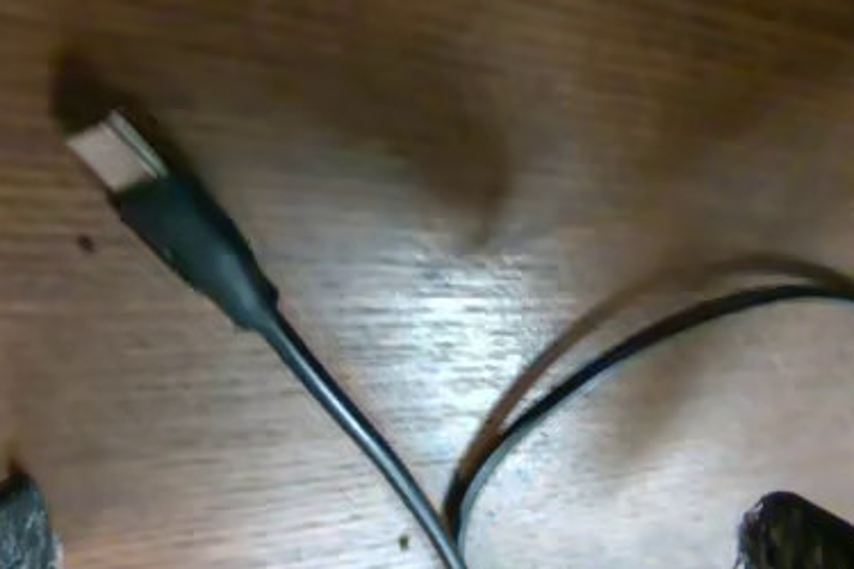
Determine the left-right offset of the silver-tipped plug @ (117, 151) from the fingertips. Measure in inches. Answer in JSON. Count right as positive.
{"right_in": -1.2}
